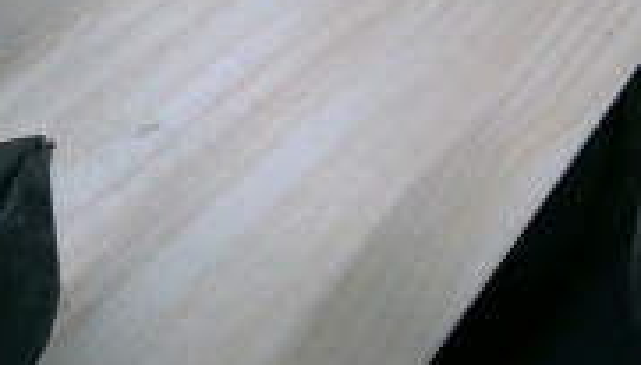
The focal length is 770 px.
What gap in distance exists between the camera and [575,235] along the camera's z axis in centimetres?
23.0

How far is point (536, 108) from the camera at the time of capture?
0.146m

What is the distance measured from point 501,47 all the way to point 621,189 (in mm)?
108

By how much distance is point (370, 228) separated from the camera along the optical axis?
0.422ft

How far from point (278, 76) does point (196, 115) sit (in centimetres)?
1.7

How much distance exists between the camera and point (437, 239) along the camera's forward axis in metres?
0.130

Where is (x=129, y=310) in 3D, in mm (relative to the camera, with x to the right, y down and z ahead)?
(-28, 19, 114)

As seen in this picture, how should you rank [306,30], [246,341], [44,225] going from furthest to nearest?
1. [306,30]
2. [246,341]
3. [44,225]

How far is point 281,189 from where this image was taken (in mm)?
128

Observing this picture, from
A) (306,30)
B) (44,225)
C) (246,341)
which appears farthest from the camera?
(306,30)

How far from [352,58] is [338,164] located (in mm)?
23

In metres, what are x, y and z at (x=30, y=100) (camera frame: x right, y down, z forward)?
(-0.048, -0.013, 0.125)

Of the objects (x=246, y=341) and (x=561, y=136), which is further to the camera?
(x=561, y=136)

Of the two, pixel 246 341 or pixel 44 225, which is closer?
pixel 44 225

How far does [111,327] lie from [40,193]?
3.3 cm

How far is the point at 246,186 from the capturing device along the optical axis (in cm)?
12.7

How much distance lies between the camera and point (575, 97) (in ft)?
0.489

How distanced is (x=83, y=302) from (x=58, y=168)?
0.022 metres

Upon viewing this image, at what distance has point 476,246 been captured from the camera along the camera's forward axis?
131 millimetres

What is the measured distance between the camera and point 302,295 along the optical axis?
121 mm

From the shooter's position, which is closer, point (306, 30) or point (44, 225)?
point (44, 225)

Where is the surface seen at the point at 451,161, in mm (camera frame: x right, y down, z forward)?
(23, -4, 137)
